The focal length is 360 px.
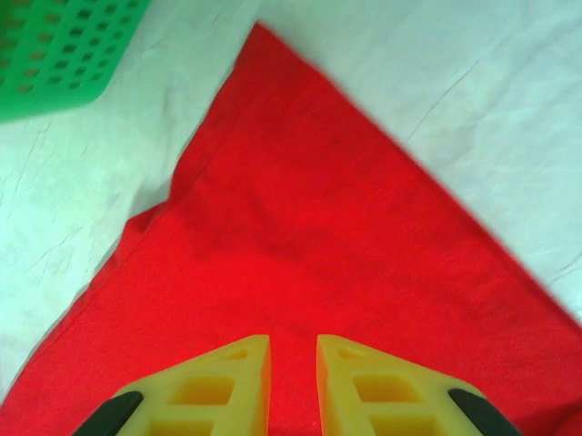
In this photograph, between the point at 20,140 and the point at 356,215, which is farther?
the point at 20,140

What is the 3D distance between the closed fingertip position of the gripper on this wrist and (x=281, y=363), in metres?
0.10

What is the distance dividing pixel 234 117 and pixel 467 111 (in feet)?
0.32

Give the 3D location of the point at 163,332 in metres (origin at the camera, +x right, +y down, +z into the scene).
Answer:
(-0.073, 0.067, 0.210)

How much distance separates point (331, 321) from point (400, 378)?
103mm

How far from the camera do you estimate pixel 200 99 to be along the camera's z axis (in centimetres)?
16.9

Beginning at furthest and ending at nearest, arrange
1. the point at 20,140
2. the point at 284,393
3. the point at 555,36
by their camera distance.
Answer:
the point at 20,140
the point at 284,393
the point at 555,36

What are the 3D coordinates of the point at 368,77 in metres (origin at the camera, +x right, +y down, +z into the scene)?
(0.032, -0.056, 0.140)

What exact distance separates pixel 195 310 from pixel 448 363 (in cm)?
12.7

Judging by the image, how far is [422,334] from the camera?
15.8cm

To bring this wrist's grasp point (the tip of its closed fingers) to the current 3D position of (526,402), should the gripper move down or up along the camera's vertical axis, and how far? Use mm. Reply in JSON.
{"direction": "down", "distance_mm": 42}

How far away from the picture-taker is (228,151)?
0.549ft

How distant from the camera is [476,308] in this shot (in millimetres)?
147

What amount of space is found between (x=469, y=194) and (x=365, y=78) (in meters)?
0.06

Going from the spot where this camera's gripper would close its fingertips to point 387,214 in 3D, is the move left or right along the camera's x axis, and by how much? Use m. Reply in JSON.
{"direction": "right", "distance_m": 0.041}

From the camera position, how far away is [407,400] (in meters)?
0.07

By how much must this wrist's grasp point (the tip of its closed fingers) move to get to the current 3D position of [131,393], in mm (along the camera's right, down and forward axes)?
(-29, -4, -29)

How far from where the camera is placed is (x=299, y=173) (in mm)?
159

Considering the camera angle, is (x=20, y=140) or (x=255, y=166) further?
(x=20, y=140)

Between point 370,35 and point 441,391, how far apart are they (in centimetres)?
12.5

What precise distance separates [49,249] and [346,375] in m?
0.24

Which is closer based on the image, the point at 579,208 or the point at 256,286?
the point at 579,208

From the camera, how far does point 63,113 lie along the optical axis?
201mm

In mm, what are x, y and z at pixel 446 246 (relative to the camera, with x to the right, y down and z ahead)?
(65, 11, 145)

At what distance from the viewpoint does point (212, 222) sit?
17.9cm

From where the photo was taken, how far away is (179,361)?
213 millimetres

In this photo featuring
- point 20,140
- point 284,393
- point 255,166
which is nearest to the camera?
point 255,166
